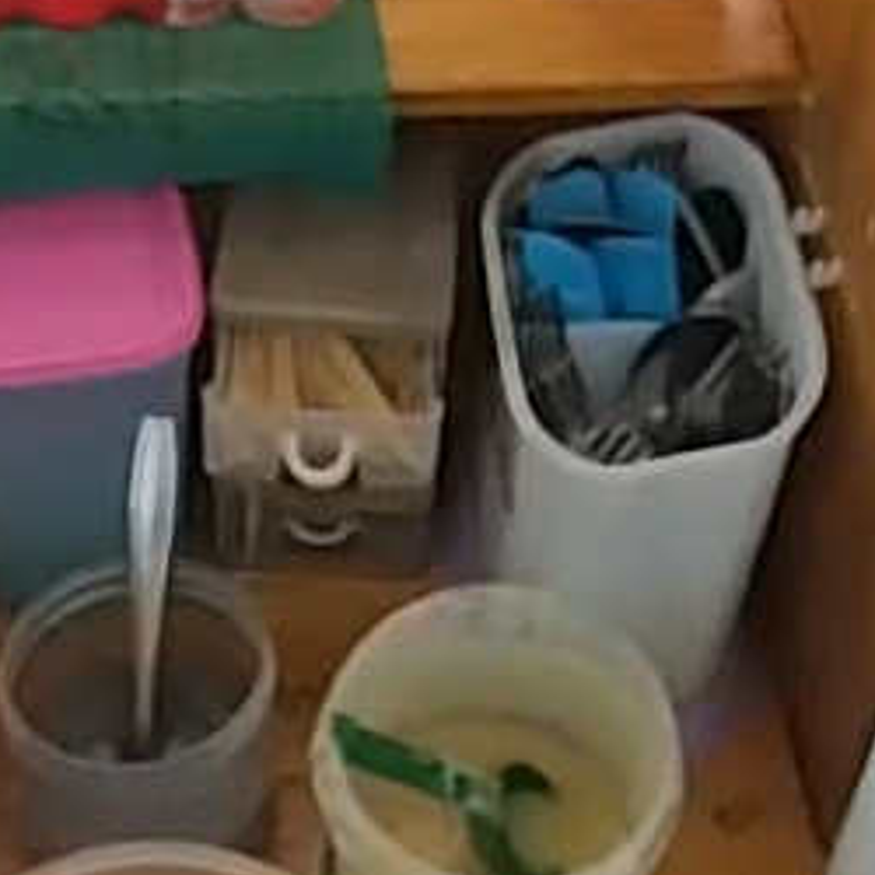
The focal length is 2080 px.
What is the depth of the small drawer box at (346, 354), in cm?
79.6
